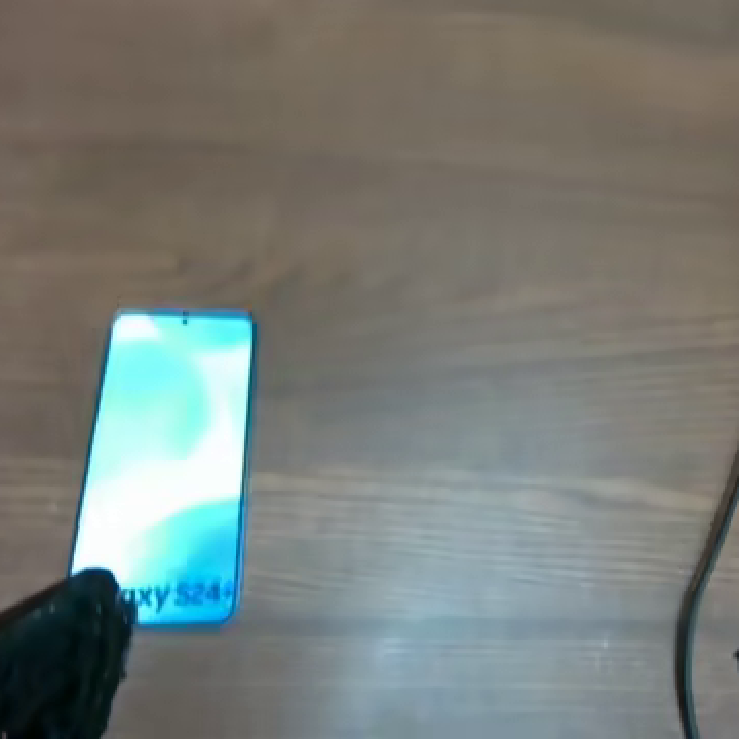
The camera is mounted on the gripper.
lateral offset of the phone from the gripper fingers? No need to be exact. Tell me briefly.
Close to 14 cm left.
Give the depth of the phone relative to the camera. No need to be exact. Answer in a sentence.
The camera is 32 cm from the phone.
